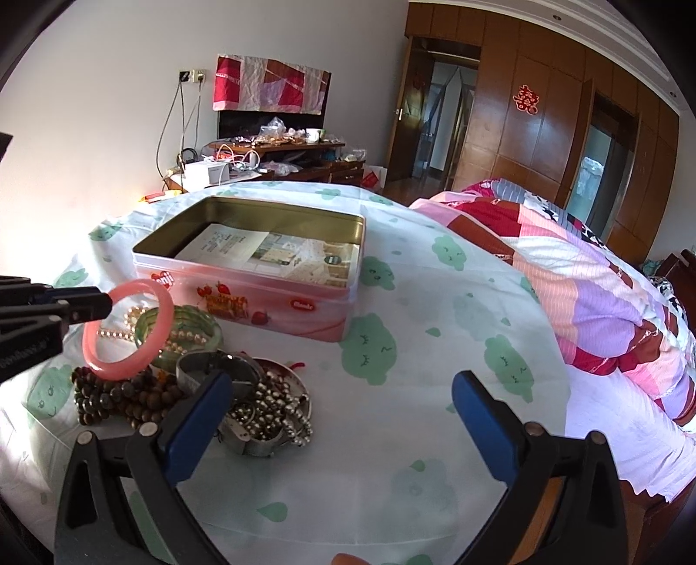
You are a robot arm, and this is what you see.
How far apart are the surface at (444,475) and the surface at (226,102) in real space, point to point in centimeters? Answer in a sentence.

The distance from the surface at (444,475) to the surface at (226,102) is 165.1 cm.

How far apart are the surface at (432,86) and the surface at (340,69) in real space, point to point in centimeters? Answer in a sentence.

The distance from the surface at (432,86) to the surface at (340,69) is 241.3 cm.

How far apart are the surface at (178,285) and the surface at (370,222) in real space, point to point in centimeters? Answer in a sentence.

The distance from the surface at (178,285) to the surface at (370,222) is 27.5 cm.

